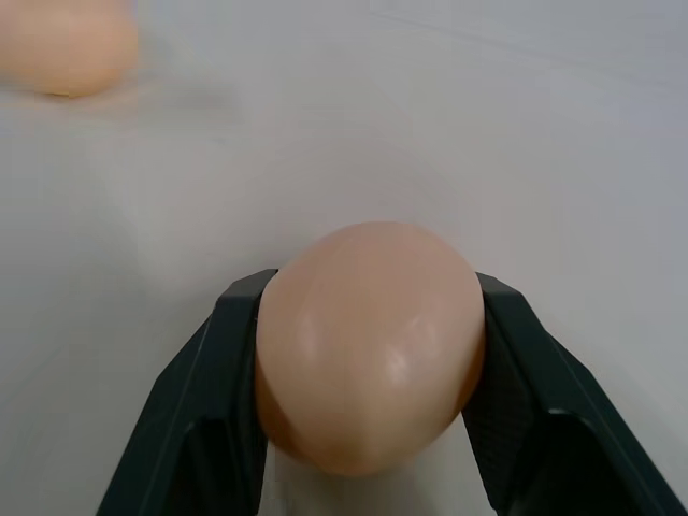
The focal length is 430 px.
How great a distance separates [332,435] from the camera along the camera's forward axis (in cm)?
6.3

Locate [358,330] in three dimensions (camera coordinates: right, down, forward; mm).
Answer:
(3, 11, 62)

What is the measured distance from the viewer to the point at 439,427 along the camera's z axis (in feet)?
0.222

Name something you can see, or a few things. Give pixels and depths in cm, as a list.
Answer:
- tan-orange egg (370, 347): 6.2 cm

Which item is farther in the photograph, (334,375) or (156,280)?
(156,280)

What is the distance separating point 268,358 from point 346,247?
23mm

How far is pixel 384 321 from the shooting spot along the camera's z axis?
0.063 metres

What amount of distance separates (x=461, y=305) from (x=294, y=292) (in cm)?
2.7

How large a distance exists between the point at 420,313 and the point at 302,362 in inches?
0.76

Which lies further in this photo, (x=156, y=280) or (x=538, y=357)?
(x=156, y=280)

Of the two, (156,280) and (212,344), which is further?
(156,280)

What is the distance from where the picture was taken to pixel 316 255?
0.074 m

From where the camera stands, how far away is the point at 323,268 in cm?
7.0

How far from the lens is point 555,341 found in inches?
2.60

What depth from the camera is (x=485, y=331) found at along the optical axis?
0.236 ft

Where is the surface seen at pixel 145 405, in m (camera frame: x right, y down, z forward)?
(-0.026, 0.020, 0.058)

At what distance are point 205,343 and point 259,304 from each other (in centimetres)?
1.3

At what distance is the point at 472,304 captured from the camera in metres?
0.071
